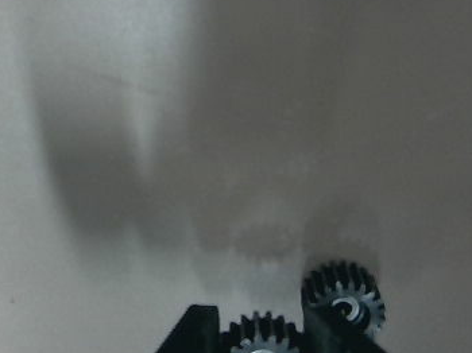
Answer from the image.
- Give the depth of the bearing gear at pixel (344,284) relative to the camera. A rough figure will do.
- 0.17 meters
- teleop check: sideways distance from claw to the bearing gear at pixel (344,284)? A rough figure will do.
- right 0.02 meters
